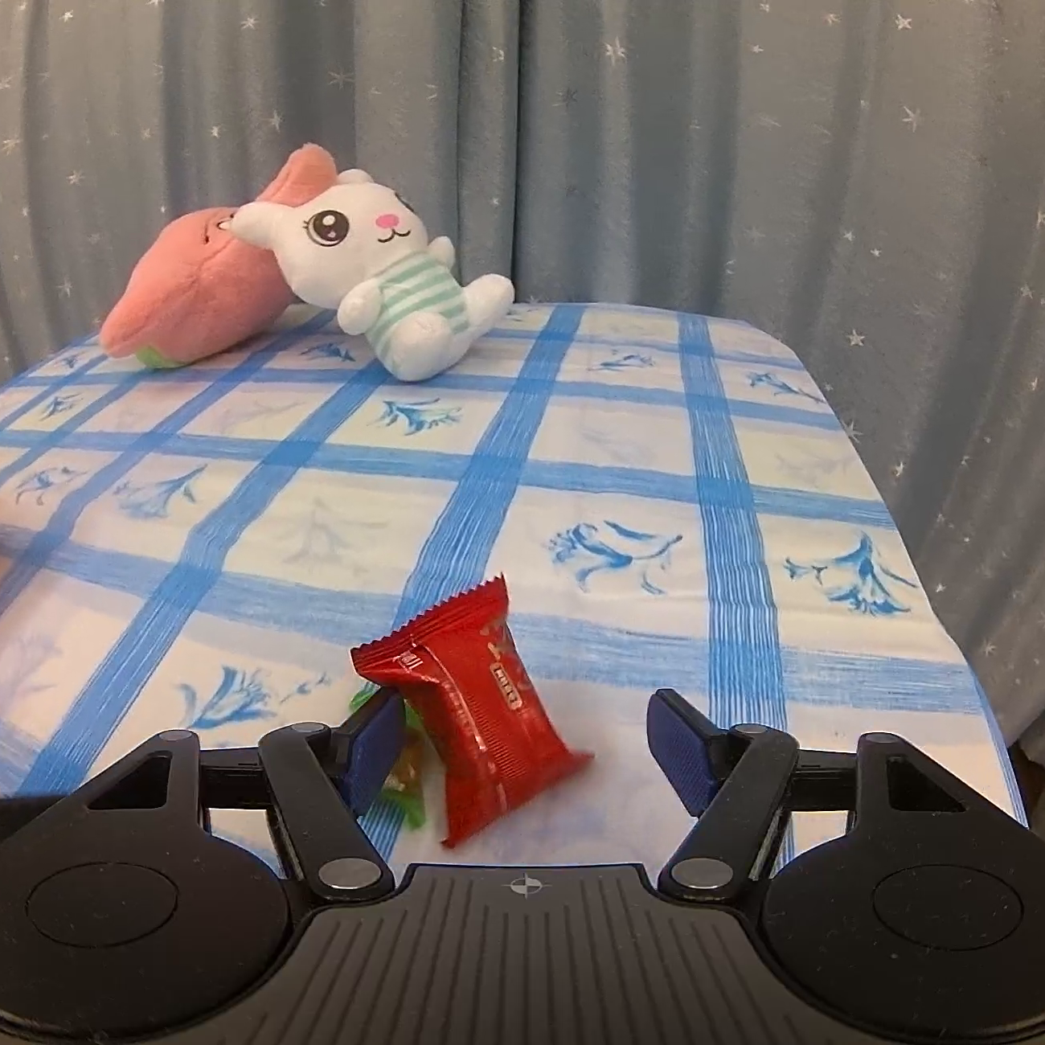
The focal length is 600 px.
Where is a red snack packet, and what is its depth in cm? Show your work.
Location: (475, 708)
Edges: (423, 612), (521, 805)
Apparent size = sqrt((521 - 423)^2 + (805 - 612)^2) = 216 px
Actual size ≈ 5.3 cm
Distance from the camera = focal length * actual size / apparent size = 600 * 5.3 / 216 = 14.7 cm
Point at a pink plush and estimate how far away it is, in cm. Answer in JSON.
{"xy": [198, 294], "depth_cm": 37.8}
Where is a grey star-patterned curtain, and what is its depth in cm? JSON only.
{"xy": [768, 161], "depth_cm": 47.4}
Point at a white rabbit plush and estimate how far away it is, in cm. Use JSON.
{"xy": [383, 290], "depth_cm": 35.0}
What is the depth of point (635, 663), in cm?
20.6
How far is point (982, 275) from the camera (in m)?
0.460
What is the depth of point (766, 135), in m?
0.456
